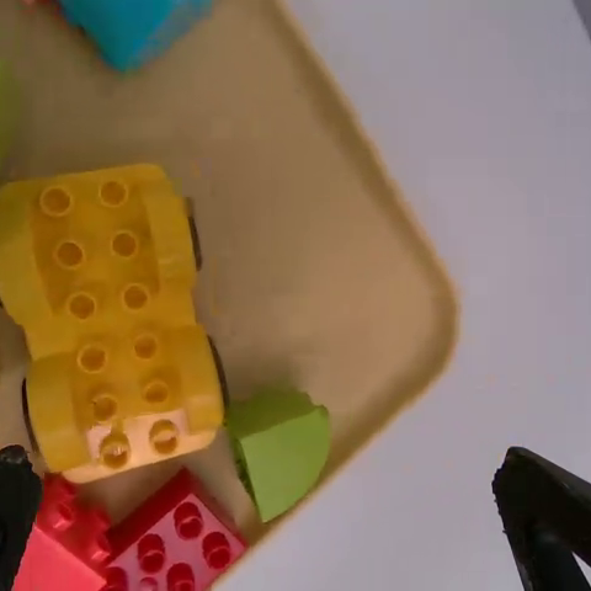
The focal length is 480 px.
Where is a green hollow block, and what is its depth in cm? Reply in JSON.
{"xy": [280, 431], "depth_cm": 16.2}
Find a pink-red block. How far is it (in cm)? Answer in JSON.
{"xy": [179, 541], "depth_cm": 16.8}
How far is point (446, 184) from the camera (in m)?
0.207
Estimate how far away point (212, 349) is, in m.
0.161
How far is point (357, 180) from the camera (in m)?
0.192
